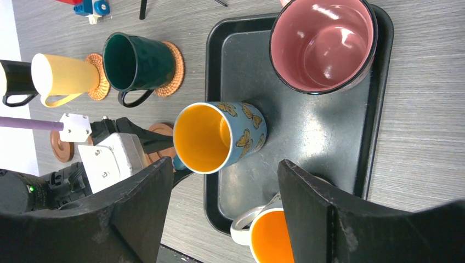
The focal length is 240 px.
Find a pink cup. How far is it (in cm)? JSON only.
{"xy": [323, 38], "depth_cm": 29.5}
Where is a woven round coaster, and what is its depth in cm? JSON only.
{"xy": [168, 87], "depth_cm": 43.7}
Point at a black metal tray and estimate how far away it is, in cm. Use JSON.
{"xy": [323, 126], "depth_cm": 31.7}
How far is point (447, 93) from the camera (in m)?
0.249
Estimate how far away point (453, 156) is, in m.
0.254
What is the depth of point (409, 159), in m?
0.275
